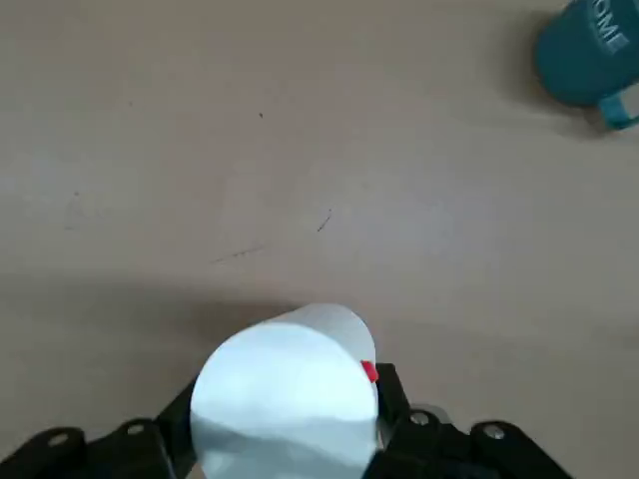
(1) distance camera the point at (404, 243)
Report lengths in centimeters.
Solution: 29.2 centimeters
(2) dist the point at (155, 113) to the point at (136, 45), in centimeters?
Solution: 5.6 centimeters
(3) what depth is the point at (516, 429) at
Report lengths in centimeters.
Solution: 9.8 centimeters
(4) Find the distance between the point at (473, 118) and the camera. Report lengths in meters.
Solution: 0.298 meters
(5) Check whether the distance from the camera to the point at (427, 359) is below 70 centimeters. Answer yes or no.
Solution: Yes
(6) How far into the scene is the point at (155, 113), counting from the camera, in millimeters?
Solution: 292 millimeters
